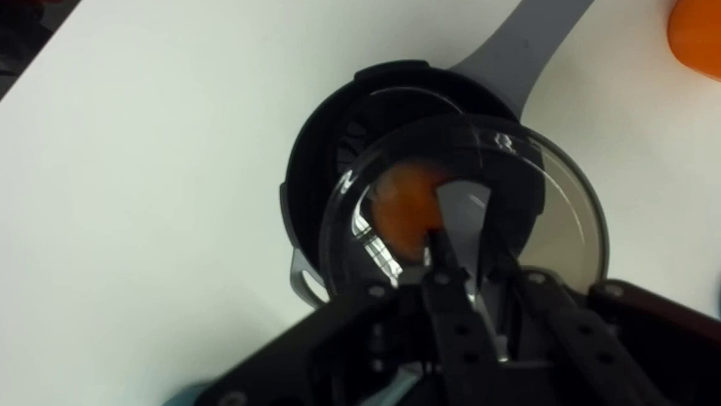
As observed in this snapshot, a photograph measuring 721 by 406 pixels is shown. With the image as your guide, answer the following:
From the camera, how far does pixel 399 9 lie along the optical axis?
10.27 inches

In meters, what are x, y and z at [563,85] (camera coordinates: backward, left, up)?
(-0.265, -0.119, 0.069)

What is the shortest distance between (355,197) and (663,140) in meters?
0.205

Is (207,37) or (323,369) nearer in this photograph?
(323,369)

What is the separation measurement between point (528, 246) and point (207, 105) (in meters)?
0.206

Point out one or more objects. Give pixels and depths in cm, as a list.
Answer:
- grey knob (464, 208): 17.2 cm

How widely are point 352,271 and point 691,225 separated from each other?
232 millimetres

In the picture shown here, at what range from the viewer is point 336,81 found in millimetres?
275

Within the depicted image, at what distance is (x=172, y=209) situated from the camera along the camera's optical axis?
0.305 m

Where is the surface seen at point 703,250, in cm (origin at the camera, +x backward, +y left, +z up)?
(-28.6, -21.8, -3.0)

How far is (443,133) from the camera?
0.578ft

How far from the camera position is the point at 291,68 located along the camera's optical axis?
0.275 metres

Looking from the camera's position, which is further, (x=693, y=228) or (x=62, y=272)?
(x=62, y=272)

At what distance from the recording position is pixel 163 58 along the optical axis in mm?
279

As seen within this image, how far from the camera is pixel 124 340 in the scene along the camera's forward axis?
33.6 cm

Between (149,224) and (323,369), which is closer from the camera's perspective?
(323,369)

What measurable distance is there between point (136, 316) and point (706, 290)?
386 mm

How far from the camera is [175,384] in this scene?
0.343 meters
